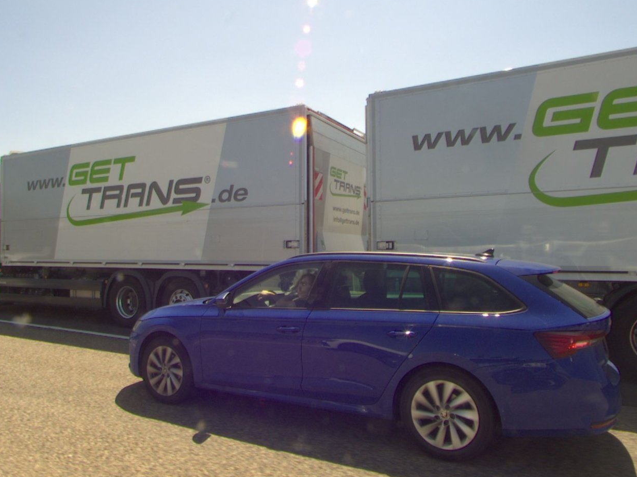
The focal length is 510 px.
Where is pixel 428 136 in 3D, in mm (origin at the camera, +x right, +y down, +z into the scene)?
(1447, -1309, 6925)

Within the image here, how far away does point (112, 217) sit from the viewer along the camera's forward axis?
9713 millimetres

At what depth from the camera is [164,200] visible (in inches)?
358

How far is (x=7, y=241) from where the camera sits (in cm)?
1120

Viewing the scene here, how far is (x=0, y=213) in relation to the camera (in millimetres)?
11346

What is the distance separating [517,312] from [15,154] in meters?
11.4

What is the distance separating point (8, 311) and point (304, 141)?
8.74 m

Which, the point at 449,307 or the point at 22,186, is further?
the point at 22,186

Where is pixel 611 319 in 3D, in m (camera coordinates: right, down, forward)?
(2.00, 0.53, 3.66)

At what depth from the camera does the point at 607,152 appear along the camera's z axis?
601 cm

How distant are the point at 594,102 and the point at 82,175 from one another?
9016 mm

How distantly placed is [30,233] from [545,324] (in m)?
10.8

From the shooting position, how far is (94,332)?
350 inches

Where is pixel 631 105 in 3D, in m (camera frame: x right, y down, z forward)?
(3.43, -1.41, 5.94)

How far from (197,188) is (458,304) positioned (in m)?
5.92

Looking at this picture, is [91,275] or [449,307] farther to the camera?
[91,275]

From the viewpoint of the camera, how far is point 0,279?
1136 cm

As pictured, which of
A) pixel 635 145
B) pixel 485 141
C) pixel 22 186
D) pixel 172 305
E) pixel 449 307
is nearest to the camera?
pixel 449 307

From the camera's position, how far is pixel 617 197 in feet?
19.6

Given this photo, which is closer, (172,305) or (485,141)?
(172,305)

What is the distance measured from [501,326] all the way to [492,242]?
3.18 m

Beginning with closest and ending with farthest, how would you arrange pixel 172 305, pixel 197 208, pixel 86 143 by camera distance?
pixel 172 305 < pixel 197 208 < pixel 86 143

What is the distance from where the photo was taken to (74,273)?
451 inches
